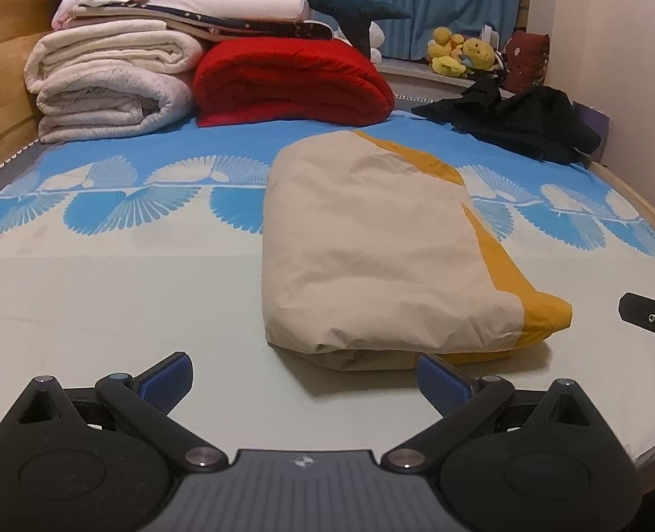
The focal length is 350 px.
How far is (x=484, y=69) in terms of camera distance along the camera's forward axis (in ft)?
4.575

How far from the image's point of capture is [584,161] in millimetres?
1004

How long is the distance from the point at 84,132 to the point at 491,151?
1282mm

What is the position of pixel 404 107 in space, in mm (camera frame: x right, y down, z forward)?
(307, -623, 1233)

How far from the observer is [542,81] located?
4.298 ft

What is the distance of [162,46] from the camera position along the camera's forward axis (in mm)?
778

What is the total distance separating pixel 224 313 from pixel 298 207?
0.486 feet

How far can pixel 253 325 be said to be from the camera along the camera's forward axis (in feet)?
1.160

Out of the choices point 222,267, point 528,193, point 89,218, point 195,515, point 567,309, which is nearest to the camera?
point 195,515

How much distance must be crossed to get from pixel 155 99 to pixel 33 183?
1.331ft

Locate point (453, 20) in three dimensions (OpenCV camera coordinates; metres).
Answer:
(0.866, -1.636, 1.763)

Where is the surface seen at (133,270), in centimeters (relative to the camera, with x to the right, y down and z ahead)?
(-25.6, 0.5, 40.5)

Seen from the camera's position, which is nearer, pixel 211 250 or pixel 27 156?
pixel 211 250

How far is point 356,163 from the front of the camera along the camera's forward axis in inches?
18.68

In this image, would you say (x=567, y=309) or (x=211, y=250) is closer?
(x=567, y=309)

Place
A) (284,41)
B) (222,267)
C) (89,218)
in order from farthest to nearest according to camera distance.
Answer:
(284,41)
(89,218)
(222,267)

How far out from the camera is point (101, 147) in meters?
0.767

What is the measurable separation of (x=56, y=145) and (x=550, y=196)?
4.713ft

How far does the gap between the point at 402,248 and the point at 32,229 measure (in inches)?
24.76

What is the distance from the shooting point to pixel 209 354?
1.048 ft

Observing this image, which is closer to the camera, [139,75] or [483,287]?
[483,287]

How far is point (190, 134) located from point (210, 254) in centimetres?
56.9

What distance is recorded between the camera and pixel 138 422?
65mm
